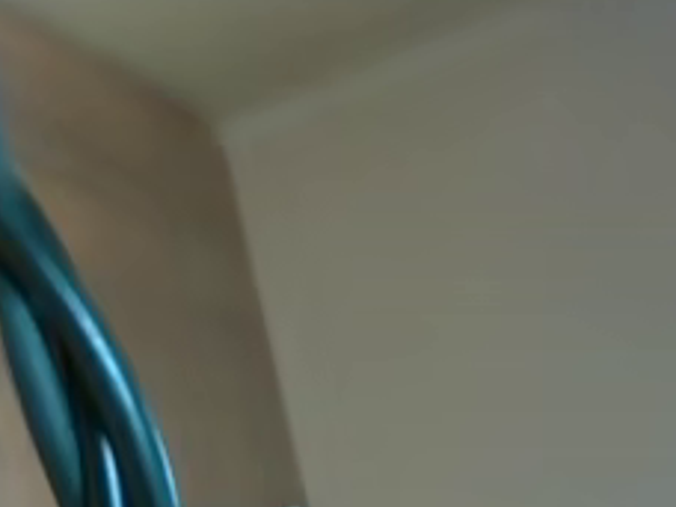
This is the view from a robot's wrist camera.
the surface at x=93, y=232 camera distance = 73.7 centimeters
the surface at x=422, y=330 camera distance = 94.3 centimeters
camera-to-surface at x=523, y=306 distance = 91.9 centimeters
